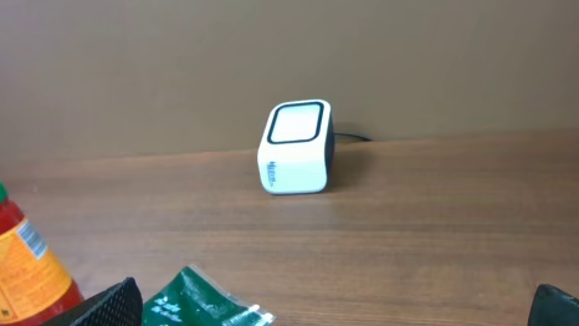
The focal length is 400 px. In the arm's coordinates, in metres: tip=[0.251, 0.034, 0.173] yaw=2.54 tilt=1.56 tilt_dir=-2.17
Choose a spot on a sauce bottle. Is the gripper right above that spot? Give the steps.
Sauce bottle: at (25, 286)
Spot straight below the gripper: below the picture
Offset right in the picture ≈ -0.265 m
Offset up in the picture ≈ 0.165 m
Picture right, in the arm's axes = (cos(yaw), sin(yaw)) = (cos(2.54), sin(2.54)) = (-0.824, 0.566)
Picture up, in the arm's axes = (-sin(yaw), cos(yaw)) = (-0.566, -0.824)
Move = offset right * picture right + offset up * picture up = -0.265 * (-0.824, 0.566) + 0.165 * (-0.566, -0.824) = (0.125, -0.286) m
Target = tip + move = (0.251, 0.034) + (0.125, -0.286) = (0.376, -0.252) m
Length of the move = sqrt(0.125^2 + (-0.286)^2) = 0.312 m
Lined up (within 0.02 m)? 0.312 >= 0.02, so no
